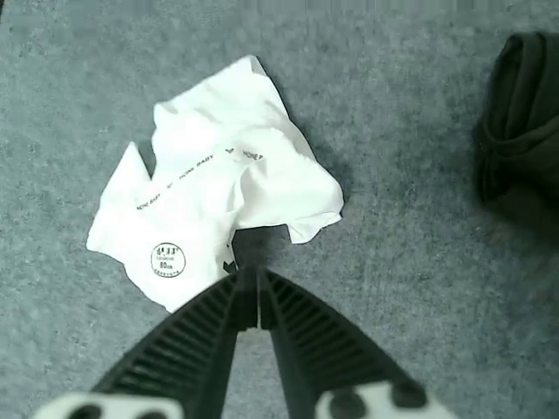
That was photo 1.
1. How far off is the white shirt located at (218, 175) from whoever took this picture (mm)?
248 mm
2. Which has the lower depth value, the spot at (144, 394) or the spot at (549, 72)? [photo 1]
the spot at (144, 394)
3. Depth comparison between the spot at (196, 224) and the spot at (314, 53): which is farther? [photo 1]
the spot at (314, 53)
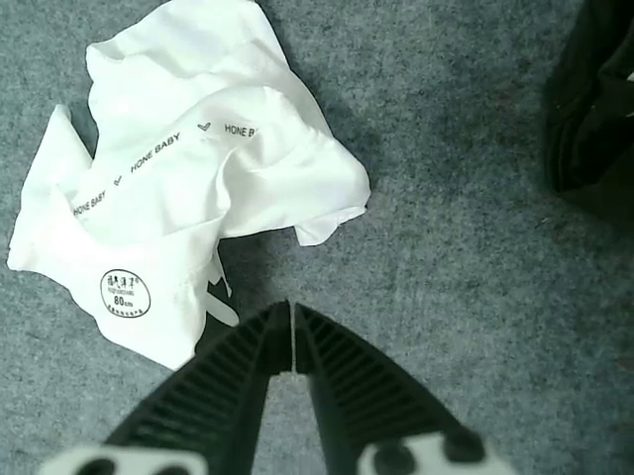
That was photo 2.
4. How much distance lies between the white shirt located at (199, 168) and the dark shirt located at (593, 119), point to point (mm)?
186 mm
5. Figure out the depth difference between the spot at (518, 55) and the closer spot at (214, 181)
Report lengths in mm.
40 mm
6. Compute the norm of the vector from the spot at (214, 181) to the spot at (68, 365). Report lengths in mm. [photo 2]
179 mm
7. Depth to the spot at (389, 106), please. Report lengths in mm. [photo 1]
293 mm
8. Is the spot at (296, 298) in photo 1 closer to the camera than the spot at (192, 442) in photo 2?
no
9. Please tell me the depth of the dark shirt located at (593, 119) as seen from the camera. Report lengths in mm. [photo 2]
214 mm
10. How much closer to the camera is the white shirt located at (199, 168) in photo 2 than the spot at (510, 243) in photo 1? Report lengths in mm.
81 mm
